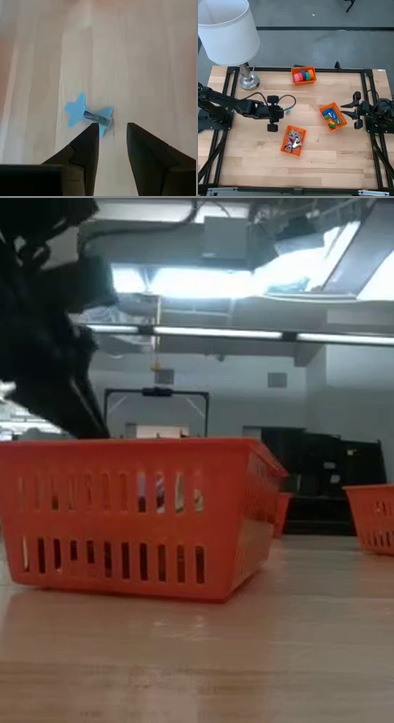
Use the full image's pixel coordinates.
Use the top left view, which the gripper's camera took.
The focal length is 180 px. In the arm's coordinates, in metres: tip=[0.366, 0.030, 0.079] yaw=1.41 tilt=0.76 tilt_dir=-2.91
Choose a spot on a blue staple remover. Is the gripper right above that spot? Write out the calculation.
Blue staple remover: at (88, 115)
Going straight down, the gripper lands at: (133, 143)
Gap right in the picture ≈ -0.049 m
Gap up in the picture ≈ 0.034 m
Picture right, in the arm's axes = (cos(yaw), sin(yaw)) = (cos(1.41), sin(1.41)) = (0.160, 0.987)
Picture up, in the arm's axes = (-sin(yaw), cos(yaw)) = (-0.987, 0.160)
Move = gap right × picture right + gap up × picture up = -0.049 × (0.160, 0.987) + 0.034 × (-0.987, 0.160) = (-0.041, -0.043) m
Goal = tip + move = (0.366, 0.030) + (-0.041, -0.043) = (0.325, -0.013) m
Length of the move = √((-0.041)² + (-0.043)²) = 0.059 m
Lined up (within 0.02 m)? 0.059 ≥ 0.02, so no
